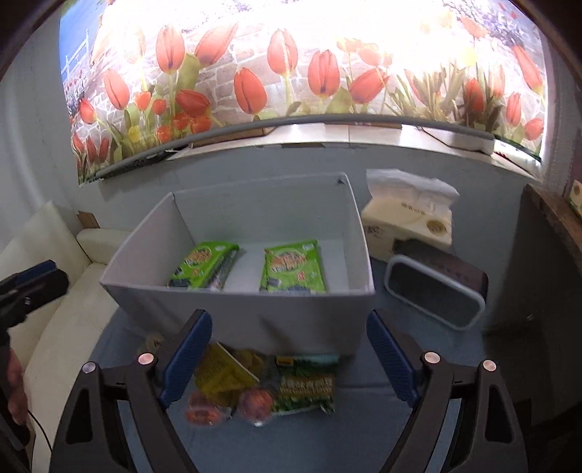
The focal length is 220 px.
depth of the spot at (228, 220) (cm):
36.5
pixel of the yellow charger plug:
not found
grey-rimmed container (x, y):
(435, 295)
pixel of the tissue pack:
(411, 218)
